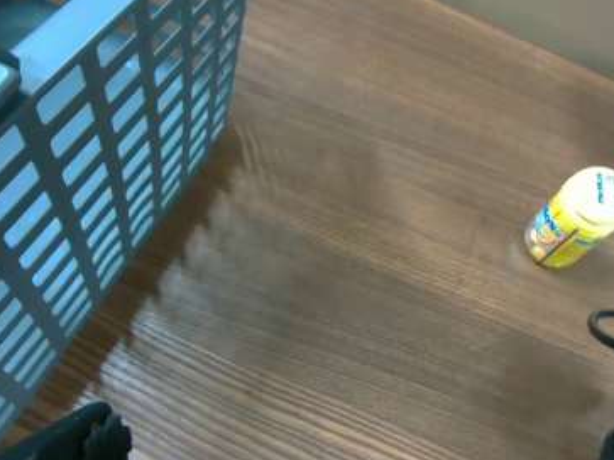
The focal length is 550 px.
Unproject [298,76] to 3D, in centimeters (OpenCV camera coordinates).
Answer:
(-0.6, -15.8, 57.8)

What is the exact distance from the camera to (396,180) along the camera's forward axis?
20.75 inches

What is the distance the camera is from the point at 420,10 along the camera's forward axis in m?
0.659

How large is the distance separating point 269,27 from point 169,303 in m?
0.327

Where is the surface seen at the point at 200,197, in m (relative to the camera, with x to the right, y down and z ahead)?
(-0.089, -0.028, 0.493)

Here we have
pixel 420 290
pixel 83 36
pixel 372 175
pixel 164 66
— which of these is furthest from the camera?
pixel 372 175

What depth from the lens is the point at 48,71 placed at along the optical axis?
0.638ft

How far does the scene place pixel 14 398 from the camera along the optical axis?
1.155ft

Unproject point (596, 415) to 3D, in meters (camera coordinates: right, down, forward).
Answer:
(0.245, 0.158, 0.429)

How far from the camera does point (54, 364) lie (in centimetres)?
41.4

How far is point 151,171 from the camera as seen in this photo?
1.192 ft

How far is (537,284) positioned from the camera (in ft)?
1.595

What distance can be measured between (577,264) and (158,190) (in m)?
0.383

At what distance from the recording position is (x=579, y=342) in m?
0.461

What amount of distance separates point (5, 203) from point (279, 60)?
1.304 ft

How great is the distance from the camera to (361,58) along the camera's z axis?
0.603m

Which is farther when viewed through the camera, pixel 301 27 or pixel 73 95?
pixel 301 27

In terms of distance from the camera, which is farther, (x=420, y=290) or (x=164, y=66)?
(x=420, y=290)

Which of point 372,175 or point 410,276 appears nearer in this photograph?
point 410,276

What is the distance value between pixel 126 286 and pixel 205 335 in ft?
0.238

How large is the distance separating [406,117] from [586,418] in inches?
13.27

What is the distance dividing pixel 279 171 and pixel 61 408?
0.252 m

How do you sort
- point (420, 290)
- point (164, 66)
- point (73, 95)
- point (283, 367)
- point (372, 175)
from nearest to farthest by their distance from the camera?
point (73, 95) → point (164, 66) → point (283, 367) → point (420, 290) → point (372, 175)
